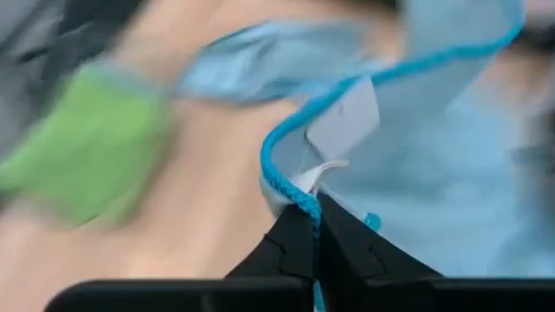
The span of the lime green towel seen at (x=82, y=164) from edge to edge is 19.9 centimeters.
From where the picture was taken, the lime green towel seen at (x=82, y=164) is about 43.7 centimeters away.
